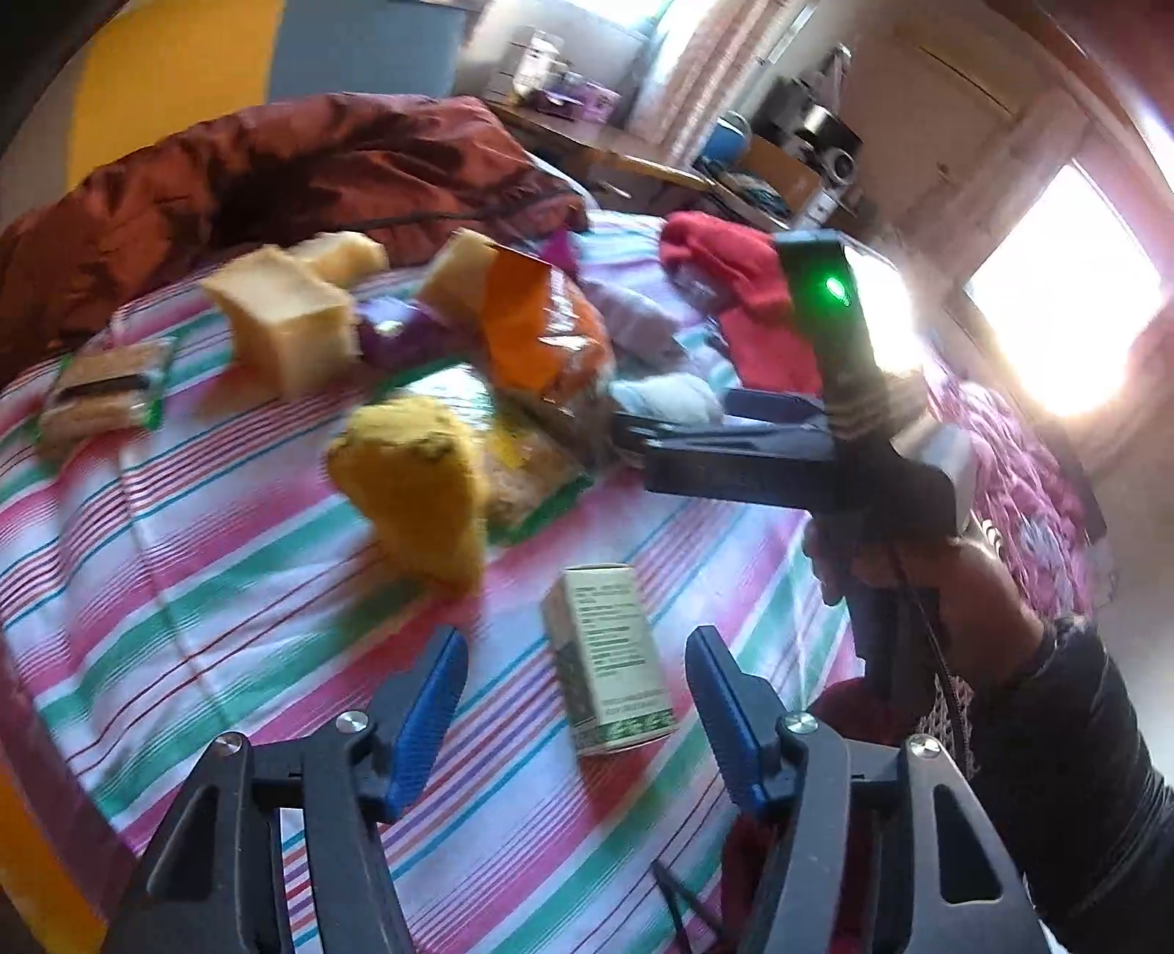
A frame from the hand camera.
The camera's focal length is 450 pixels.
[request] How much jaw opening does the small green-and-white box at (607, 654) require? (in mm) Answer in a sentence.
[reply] The physical width of the small green-and-white box at (607, 654) comes out to 41 mm.
